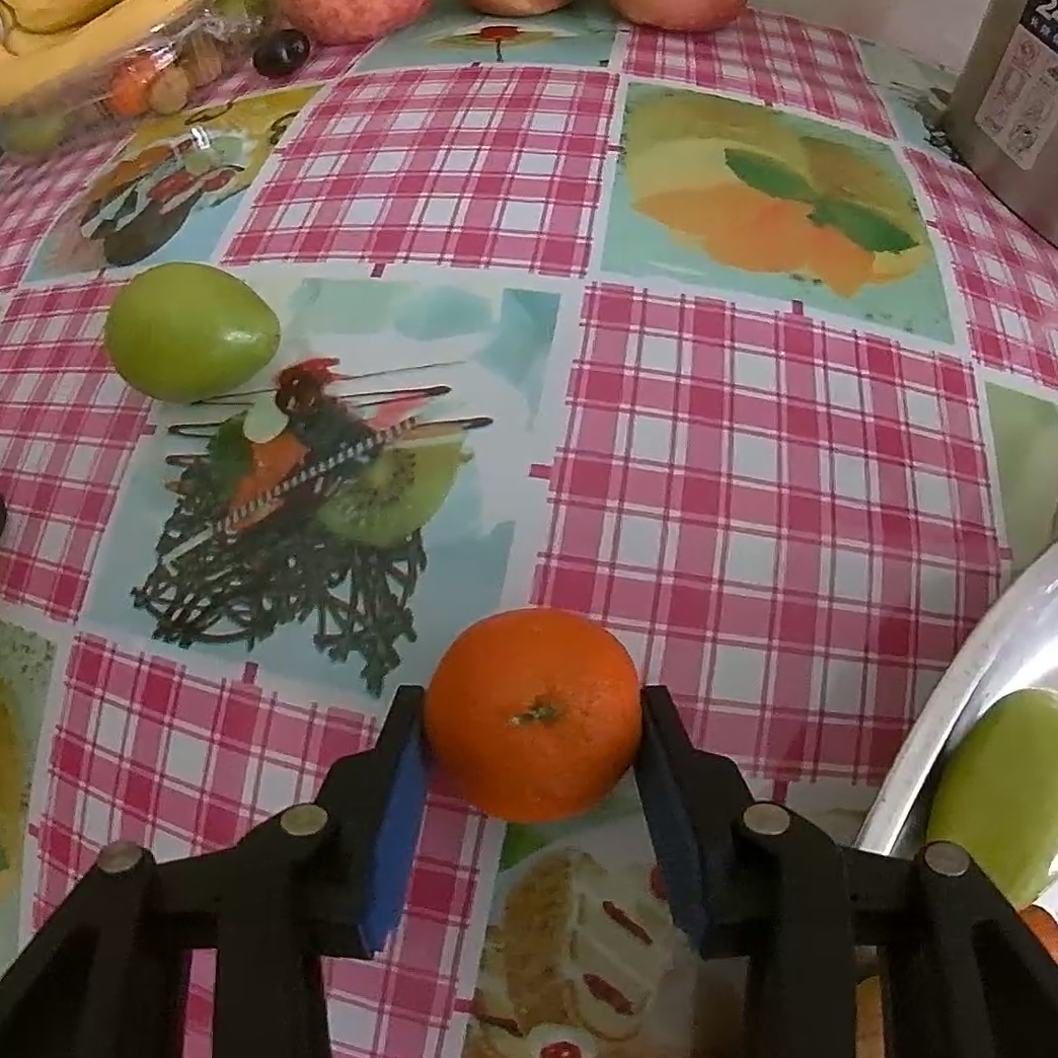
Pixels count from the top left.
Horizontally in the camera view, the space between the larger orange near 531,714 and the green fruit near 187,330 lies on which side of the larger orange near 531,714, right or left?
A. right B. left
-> B
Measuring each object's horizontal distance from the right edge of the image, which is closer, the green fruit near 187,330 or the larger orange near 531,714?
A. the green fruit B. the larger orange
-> B
